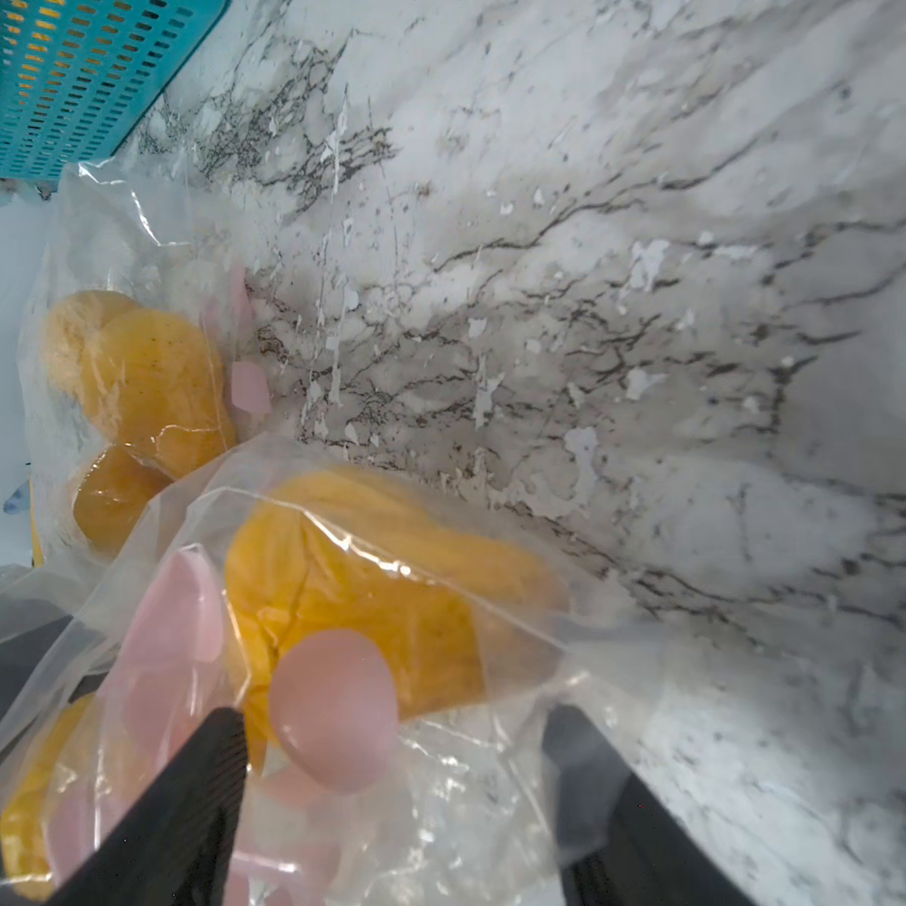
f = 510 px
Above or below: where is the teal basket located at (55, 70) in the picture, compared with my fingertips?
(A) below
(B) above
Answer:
(B)
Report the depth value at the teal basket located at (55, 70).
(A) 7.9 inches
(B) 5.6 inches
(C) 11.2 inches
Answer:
(C)
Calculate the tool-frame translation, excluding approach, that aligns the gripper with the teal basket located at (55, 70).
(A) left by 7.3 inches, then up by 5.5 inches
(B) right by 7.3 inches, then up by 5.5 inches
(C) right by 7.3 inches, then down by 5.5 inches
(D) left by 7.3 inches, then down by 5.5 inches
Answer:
(A)
